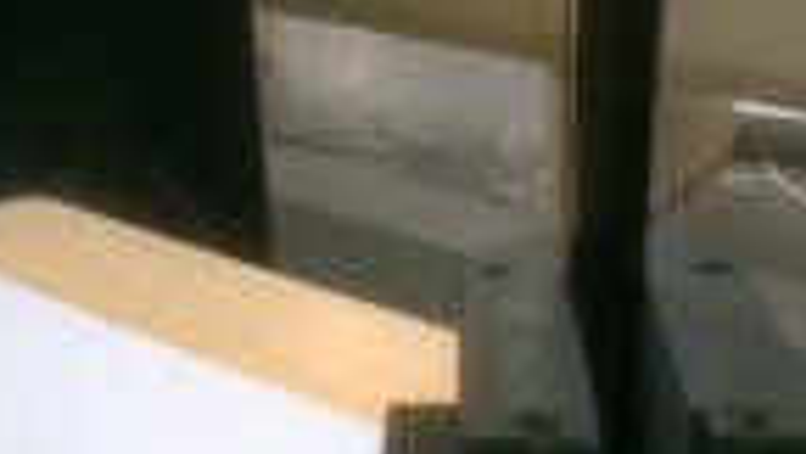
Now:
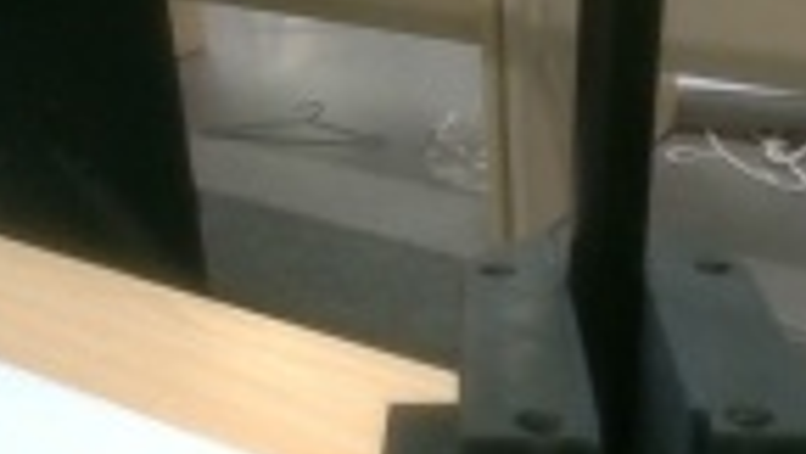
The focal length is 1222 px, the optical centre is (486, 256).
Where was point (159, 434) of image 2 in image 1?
[274, 397]
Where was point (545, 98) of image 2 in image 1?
hidden
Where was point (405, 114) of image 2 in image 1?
[469, 130]
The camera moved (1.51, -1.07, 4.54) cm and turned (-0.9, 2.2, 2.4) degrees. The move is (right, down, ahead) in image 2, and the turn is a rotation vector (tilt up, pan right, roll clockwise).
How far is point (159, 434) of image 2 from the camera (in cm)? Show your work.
In image 1: (274, 397)
Lens distortion: small
With the camera's turn undone = (274, 397) rotated by (0.9, -2.2, -2.4) degrees = (231, 388)
Parallax in x = 231 − 159 = 72 px
Pixels from centre = 231 − 486 = -255 px
Depth = (focal length × move right − pixels from centre × move ahead) ÷ parallax = (1222 × 1.51 − (-255) × 4.54) ÷ 72 = (1845.22 − (-1157.7)) ÷ 72 = 3002.92 ÷ 72 = 41.7 cm
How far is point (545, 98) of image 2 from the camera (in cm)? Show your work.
In image 1: hidden, so can't triangulate
Depth ≈ 169.4 cm
